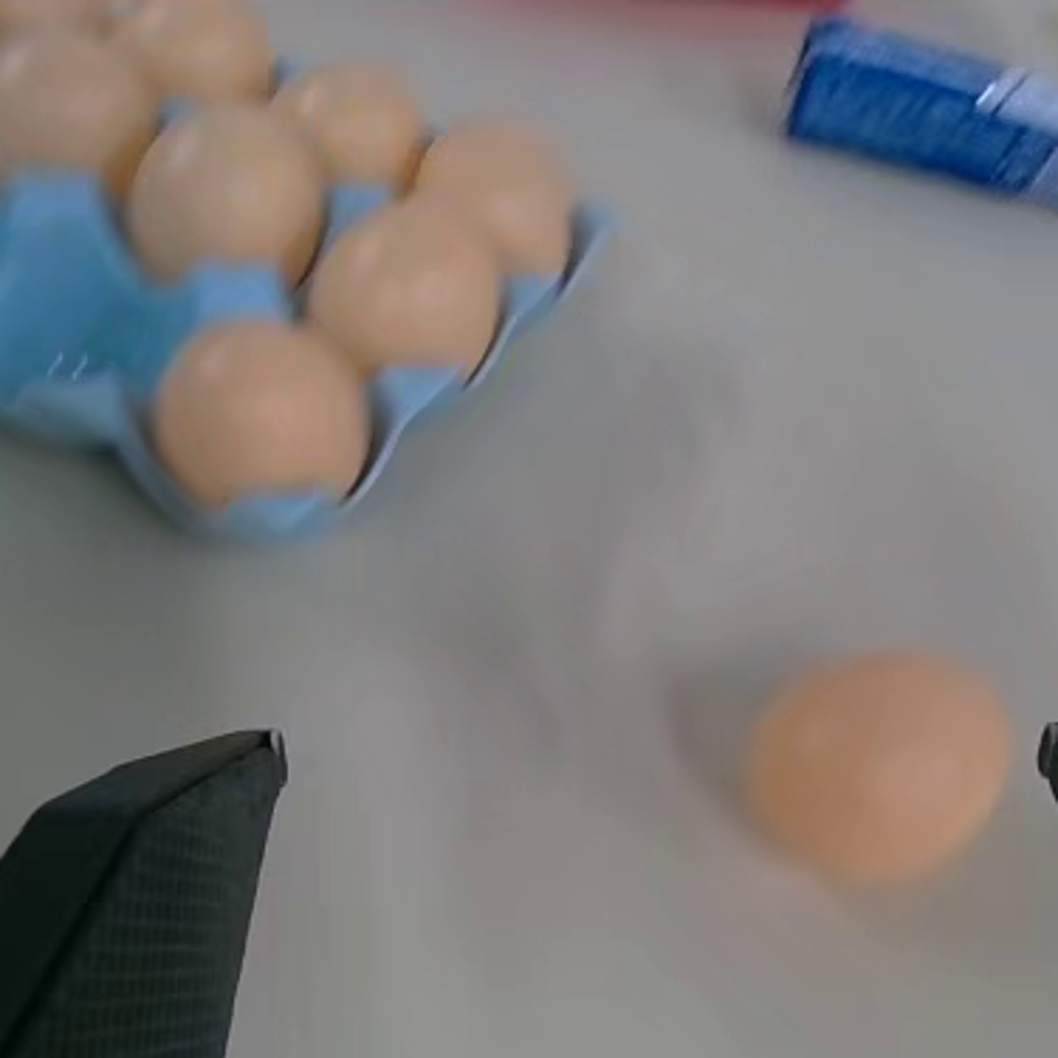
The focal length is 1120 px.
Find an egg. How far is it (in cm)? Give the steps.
Location: (255, 402)
Opposite edges: (152, 419), (366, 403)
Size in the image = √((366 − 152)² + (419 − 403)²) = 215 px
Actual size ≈ 4.3 cm
Distance from the camera = focal length × actual size ÷ size in the image = 1120 × 4.3 ÷ 215 = 22.4 cm
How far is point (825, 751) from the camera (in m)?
0.197
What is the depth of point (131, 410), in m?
0.231
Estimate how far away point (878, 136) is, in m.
0.426
